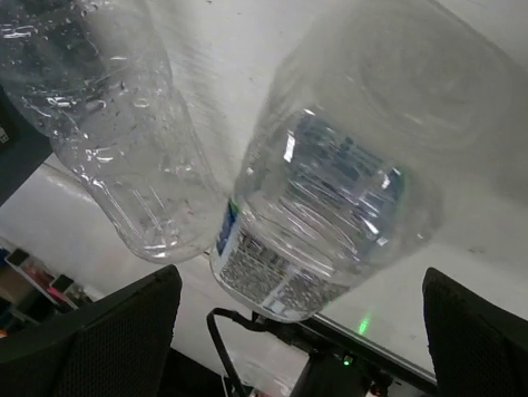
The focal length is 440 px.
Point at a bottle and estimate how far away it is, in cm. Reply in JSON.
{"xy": [57, 25], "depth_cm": 15.6}
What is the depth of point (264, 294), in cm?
19.7
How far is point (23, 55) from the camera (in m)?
0.15
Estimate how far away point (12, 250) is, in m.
0.91
